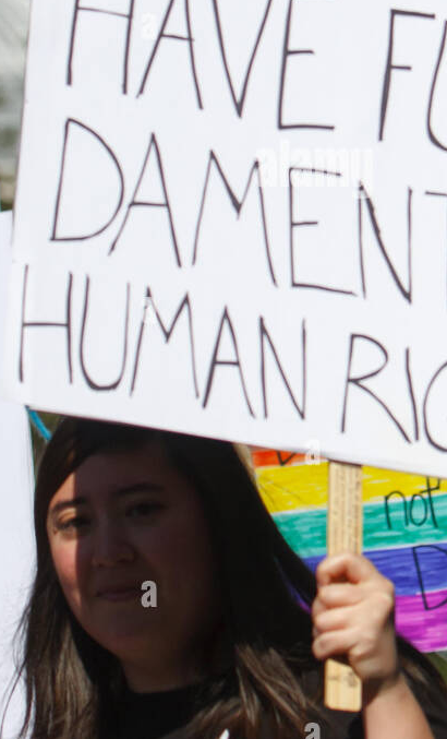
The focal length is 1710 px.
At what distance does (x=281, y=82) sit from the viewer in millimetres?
2351

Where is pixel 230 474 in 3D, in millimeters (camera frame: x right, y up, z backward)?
(11, -149, -2476)

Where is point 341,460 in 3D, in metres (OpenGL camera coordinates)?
(0.15, -0.12, -2.24)

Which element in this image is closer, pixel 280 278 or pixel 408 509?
pixel 280 278

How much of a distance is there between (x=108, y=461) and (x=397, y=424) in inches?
17.1

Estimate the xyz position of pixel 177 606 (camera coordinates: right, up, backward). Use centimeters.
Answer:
(-6, -32, -239)

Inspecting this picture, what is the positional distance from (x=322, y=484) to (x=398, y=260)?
1127 millimetres

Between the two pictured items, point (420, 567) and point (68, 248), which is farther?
point (420, 567)

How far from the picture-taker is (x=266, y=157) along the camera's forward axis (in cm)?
233

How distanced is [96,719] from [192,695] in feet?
0.51

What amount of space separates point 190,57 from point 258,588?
739 millimetres

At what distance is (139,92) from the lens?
232 centimetres

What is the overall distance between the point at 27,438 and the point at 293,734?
90 centimetres

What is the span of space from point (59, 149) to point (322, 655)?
0.74 m

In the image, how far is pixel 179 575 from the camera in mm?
2391

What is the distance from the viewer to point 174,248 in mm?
2300

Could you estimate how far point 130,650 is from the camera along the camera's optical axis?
2.42m

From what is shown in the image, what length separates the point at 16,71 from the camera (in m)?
20.4

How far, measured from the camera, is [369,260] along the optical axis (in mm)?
2325

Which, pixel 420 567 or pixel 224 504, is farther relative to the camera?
pixel 420 567

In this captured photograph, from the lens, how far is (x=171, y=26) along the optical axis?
7.67 ft
